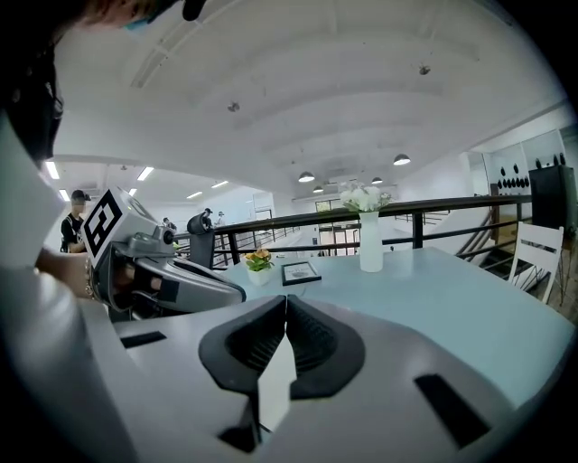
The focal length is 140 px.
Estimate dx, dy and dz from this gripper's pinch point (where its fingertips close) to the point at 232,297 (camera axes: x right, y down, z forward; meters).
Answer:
(-0.048, 0.014, 0.012)

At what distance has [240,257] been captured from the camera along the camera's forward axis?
117.9 cm

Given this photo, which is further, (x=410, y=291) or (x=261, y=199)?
(x=261, y=199)

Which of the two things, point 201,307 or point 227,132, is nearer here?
point 201,307

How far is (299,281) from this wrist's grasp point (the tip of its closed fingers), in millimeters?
424

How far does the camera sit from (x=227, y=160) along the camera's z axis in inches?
116.46

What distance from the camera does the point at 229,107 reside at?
5.364ft

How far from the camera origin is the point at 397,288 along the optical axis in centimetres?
33.4

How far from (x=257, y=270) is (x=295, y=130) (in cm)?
403.6

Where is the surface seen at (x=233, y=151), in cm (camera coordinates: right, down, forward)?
(-142.9, -196.9, 306.2)

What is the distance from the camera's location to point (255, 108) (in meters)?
2.358

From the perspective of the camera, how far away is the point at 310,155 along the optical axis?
442.1 cm

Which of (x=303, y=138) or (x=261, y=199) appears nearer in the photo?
(x=303, y=138)

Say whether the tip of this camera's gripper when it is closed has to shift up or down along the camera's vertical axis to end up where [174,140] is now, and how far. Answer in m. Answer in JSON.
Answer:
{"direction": "up", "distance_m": 1.599}

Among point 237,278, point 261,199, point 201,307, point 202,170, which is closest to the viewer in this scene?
point 201,307

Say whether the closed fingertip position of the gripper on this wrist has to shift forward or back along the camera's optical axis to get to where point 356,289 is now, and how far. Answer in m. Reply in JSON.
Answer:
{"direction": "forward", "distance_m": 0.283}

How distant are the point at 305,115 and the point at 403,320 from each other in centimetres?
394.6

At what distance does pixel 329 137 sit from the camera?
11.847 ft

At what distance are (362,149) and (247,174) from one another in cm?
390.1

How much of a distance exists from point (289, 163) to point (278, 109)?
2311mm

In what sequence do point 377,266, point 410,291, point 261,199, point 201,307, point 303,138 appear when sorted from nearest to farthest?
point 201,307 → point 410,291 → point 377,266 → point 303,138 → point 261,199

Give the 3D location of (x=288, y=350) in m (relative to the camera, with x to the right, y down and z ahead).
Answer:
(-0.002, 0.231, 0.209)

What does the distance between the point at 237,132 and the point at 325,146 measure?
276.4 centimetres

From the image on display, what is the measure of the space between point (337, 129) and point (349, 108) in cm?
80.7

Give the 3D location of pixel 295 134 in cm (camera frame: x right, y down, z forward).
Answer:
(17.6, -270.5, 345.1)

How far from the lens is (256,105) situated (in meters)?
2.284

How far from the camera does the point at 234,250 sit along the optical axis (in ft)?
3.759
